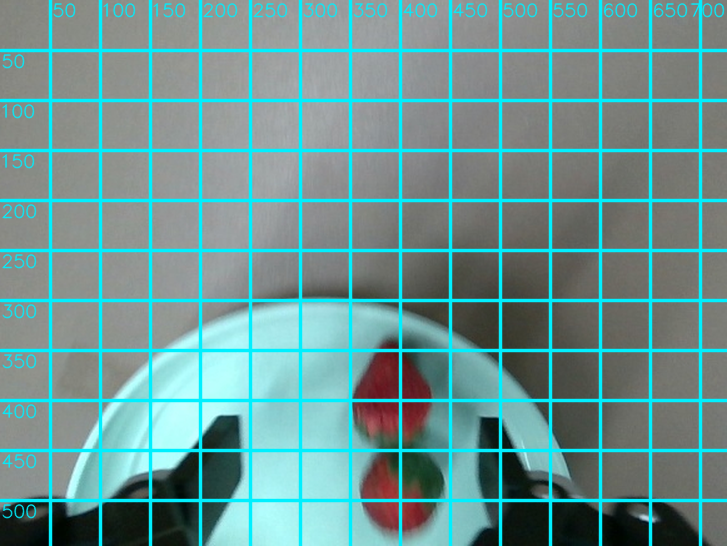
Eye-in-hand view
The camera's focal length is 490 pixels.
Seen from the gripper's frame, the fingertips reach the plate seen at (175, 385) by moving 7.5cm left, 0.7cm up and 2.7cm forward.
